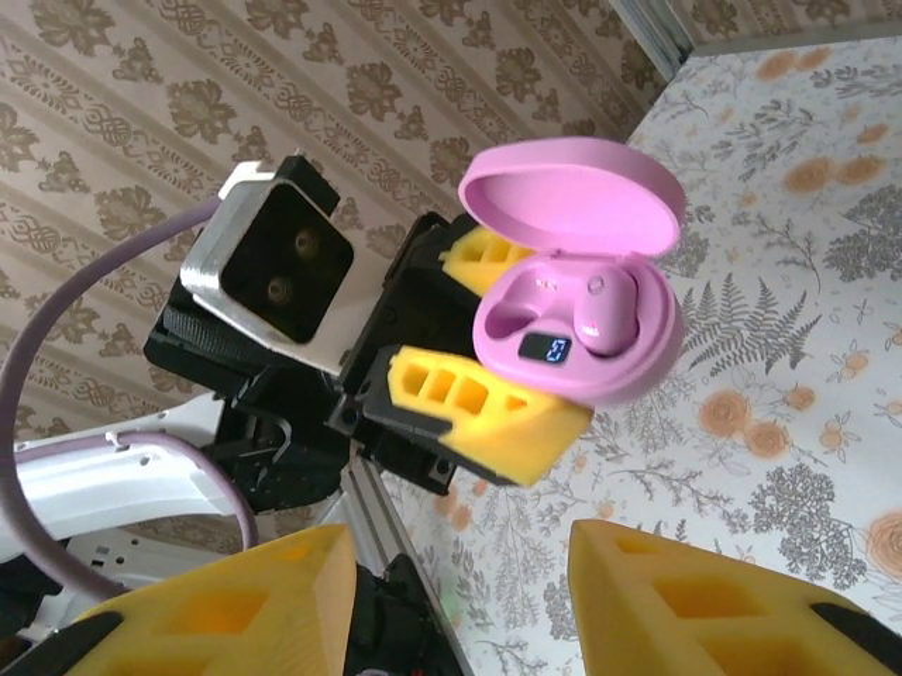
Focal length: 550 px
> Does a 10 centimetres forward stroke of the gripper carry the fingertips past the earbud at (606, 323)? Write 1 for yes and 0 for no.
1
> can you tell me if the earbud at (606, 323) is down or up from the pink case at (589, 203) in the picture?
Down.
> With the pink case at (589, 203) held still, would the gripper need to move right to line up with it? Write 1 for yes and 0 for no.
1
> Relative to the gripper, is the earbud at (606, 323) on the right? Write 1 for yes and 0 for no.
1
